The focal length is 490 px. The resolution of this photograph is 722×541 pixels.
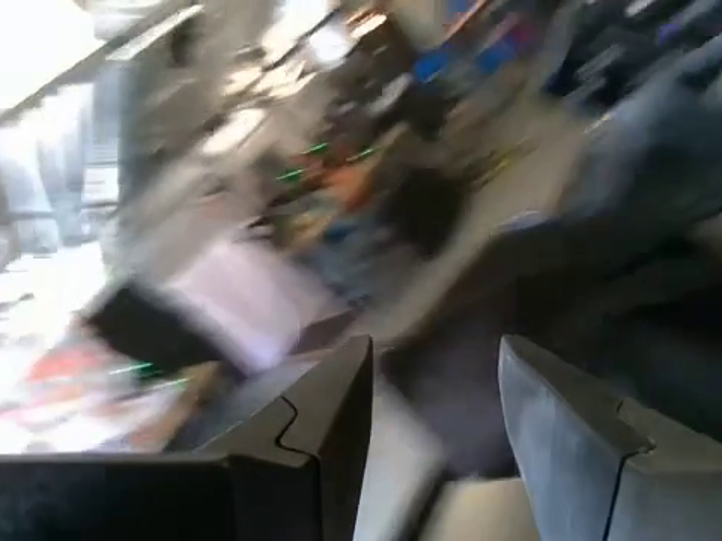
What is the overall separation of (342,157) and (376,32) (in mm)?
1109

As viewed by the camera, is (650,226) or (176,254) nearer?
(650,226)

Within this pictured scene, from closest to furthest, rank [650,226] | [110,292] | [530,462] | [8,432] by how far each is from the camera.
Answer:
[530,462]
[650,226]
[8,432]
[110,292]

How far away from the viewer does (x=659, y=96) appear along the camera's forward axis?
0.185 meters

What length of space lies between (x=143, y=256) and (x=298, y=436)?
175.49 inches

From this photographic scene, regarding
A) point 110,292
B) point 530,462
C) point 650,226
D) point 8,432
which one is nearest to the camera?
point 530,462

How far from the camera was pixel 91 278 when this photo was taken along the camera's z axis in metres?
3.968

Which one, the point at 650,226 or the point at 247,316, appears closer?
the point at 650,226

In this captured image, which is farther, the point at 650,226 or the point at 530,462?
the point at 650,226

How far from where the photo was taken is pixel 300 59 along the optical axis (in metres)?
4.210

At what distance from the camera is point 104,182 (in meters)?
4.026

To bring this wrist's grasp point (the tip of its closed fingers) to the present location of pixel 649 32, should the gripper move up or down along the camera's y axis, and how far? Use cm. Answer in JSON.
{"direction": "up", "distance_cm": 13.0}

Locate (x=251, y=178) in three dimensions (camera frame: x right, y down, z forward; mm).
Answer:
(-911, -780, 4199)

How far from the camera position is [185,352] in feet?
13.072

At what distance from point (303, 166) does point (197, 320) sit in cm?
157.8

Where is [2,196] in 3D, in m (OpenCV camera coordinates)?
(-2.434, -0.507, 3.486)

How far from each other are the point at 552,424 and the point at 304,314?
424.3 cm

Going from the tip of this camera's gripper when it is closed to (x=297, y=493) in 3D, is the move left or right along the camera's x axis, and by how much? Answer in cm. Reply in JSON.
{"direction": "left", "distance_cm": 2.5}

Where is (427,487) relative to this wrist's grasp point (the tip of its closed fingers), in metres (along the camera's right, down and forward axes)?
(0.050, 0.202, 0.383)

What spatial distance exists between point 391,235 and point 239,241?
1.287 metres

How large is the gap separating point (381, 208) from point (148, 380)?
89.84 inches

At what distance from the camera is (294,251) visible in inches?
166.36

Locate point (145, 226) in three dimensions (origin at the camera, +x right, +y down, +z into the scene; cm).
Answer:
(-176.4, -36.4, 413.9)

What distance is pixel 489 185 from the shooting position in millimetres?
4034

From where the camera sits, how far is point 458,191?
4.106 meters

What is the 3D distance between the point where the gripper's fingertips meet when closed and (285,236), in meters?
4.174

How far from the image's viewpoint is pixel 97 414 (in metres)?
3.526
